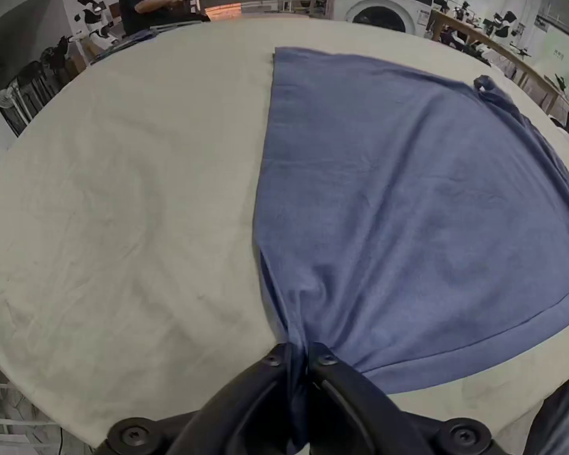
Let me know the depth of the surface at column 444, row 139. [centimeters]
~23.3 cm
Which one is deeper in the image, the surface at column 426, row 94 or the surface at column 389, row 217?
The surface at column 426, row 94
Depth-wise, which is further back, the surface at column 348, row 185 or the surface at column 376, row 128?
The surface at column 376, row 128
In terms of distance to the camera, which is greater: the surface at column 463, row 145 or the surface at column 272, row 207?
The surface at column 463, row 145
